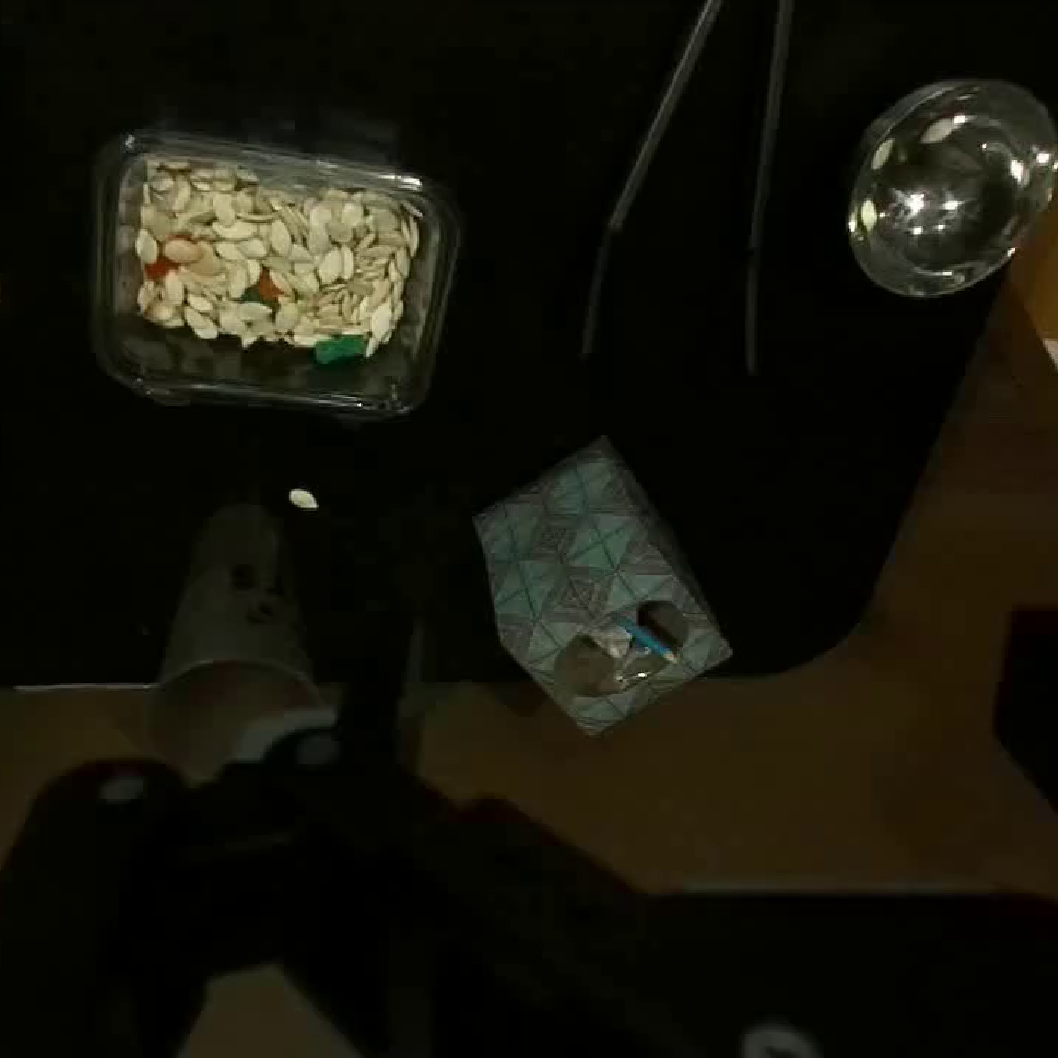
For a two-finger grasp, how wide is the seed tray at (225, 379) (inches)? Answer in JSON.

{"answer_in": 7.3}

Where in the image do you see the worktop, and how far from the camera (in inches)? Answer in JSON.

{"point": [69, 516], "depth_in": 27.6}

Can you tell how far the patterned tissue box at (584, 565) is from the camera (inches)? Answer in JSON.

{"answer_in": 26.2}

